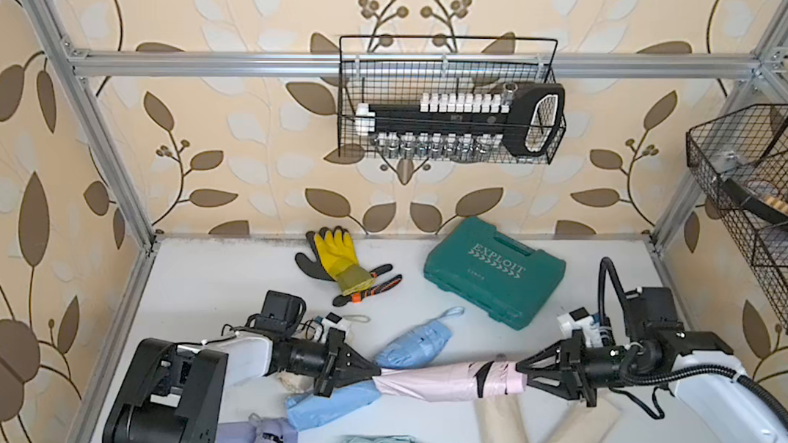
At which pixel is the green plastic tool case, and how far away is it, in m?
(471, 261), 1.125 m
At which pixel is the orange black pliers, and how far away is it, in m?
(341, 299), 1.106 m
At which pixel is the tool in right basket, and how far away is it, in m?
(771, 210), 0.752 m
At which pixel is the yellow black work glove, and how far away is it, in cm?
(332, 257), 115.9 cm
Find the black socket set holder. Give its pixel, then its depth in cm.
(524, 119), 85.3 cm
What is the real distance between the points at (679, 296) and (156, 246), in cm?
117.8
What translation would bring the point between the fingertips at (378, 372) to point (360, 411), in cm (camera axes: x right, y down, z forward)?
-3.2, 7.8, 5.9
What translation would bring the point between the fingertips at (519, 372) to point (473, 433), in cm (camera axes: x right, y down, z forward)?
-4.9, 12.3, 11.2
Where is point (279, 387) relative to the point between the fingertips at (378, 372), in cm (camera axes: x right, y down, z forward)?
-18.1, 4.1, 8.6
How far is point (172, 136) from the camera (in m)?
1.068
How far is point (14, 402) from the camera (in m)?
0.844
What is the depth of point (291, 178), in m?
1.143
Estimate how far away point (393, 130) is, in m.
0.870
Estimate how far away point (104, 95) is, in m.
1.000
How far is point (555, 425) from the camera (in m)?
0.939
